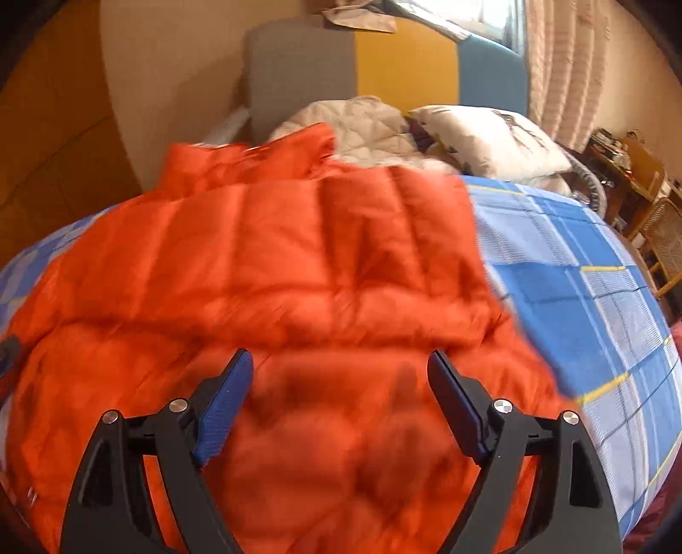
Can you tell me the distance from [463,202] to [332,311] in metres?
0.16

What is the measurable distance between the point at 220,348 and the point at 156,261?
0.09m

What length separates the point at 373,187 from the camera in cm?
20.9

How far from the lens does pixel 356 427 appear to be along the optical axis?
0.12m

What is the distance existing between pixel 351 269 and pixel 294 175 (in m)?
0.16

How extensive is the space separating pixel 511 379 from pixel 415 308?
7.8cm

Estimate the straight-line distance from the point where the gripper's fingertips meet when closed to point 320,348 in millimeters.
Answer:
22

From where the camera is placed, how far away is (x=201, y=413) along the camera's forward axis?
6.8 cm

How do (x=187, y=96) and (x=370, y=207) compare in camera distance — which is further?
(x=187, y=96)

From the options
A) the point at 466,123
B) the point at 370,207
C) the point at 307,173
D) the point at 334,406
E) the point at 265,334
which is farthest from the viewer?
the point at 466,123

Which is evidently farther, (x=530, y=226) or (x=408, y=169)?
(x=530, y=226)

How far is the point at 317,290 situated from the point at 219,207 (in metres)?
0.12

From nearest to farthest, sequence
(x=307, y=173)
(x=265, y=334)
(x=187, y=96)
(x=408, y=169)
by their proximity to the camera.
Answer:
(x=265, y=334), (x=408, y=169), (x=307, y=173), (x=187, y=96)

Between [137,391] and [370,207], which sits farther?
[370,207]

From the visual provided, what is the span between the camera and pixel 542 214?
30.7cm

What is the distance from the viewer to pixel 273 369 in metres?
0.14

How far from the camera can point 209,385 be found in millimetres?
83

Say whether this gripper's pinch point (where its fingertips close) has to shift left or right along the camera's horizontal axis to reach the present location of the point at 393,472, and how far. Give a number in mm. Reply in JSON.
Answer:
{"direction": "right", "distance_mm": 24}

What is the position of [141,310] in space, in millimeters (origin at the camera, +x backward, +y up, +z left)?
(-150, -18, 144)

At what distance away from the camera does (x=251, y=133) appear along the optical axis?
0.77 metres

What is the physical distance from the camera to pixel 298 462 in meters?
0.11

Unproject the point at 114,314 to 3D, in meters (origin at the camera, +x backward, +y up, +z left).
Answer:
(-0.148, -0.022, 0.176)

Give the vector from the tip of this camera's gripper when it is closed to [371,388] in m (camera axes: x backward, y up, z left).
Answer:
(-0.003, -0.018, -0.015)

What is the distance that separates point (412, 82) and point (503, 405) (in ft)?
3.22

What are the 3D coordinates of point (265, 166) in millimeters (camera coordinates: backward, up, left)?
(-261, 131, 83)

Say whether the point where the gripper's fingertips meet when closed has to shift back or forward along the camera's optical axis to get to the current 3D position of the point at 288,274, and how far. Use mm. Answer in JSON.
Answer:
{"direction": "forward", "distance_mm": 38}

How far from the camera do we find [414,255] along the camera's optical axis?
0.586ft
